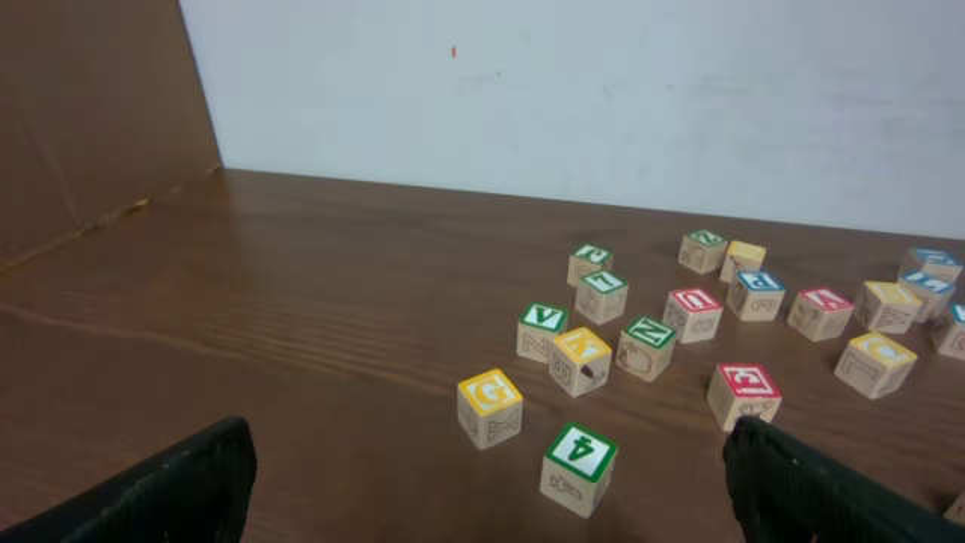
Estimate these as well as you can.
Query: How far in front of the end effector tip, along its axis, is the yellow block at pixel [882, 349]? (in millimetres) Return JSON.
Result: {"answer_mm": 203}
Query: how far is the yellow block at pixel [882, 349] off the gripper centerline, left or right? (in millimetres) Return JSON. Positive means right.
Result: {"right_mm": 270}
